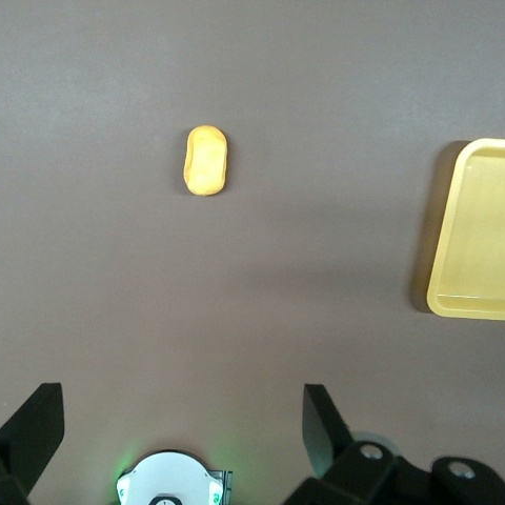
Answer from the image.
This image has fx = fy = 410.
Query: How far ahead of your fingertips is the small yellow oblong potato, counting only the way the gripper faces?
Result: 0.387m
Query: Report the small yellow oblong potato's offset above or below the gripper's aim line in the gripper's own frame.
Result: up 0.179m
